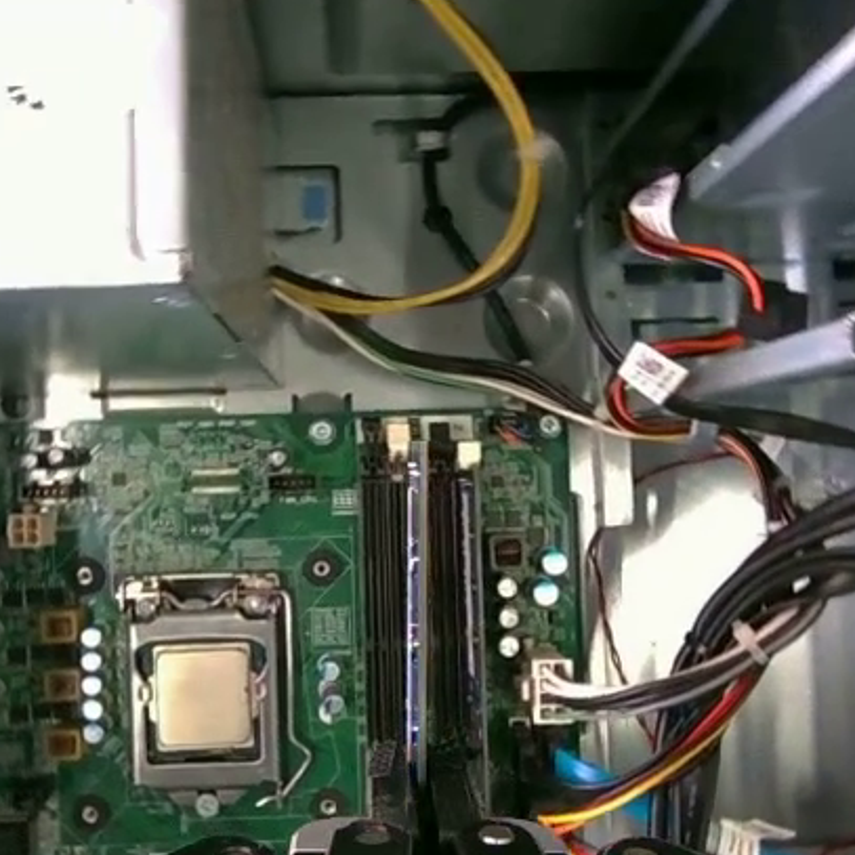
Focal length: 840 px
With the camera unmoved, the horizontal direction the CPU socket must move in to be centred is right.
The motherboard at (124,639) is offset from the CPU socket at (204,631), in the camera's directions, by 0.026 m left, 0.003 m down and 0.003 m forward.
